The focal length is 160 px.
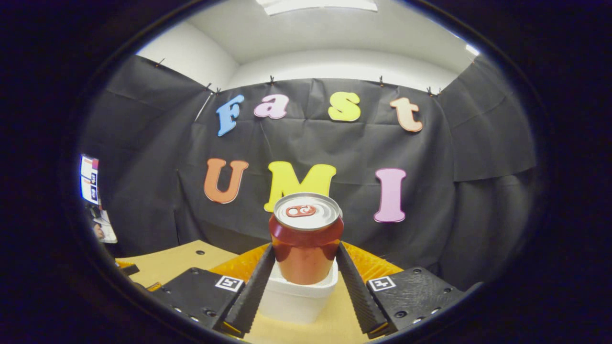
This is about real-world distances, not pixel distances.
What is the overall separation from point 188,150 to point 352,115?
45.71 inches

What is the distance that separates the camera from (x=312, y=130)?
823mm

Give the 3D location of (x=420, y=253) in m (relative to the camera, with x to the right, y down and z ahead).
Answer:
(0.641, 0.492, 0.567)

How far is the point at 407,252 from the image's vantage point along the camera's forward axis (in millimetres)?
605

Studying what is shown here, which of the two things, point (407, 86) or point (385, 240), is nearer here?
point (385, 240)

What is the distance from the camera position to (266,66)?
1314 mm

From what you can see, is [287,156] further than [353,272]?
Yes

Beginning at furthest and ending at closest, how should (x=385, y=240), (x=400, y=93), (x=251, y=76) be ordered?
(x=251, y=76) → (x=400, y=93) → (x=385, y=240)

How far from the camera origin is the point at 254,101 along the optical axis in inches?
36.70

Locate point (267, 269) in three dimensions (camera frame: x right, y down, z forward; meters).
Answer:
(-0.033, 0.087, 0.101)

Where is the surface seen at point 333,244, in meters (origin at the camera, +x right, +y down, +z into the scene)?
(0.020, 0.061, 0.108)

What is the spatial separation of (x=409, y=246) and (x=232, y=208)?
1034 millimetres

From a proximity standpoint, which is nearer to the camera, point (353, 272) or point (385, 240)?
point (353, 272)

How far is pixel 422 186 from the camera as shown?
2.072ft

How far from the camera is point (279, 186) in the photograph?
787 mm

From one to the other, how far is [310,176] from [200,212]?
0.761m

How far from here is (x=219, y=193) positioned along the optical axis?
80.4cm

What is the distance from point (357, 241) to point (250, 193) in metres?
0.635

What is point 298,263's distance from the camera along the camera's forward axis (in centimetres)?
10.7

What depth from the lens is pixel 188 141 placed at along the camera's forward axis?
2.810ft

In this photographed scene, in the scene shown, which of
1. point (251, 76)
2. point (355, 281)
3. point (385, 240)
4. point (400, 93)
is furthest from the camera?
point (251, 76)

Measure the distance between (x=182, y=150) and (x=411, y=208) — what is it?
5.016ft

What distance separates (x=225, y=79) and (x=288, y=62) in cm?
82.1
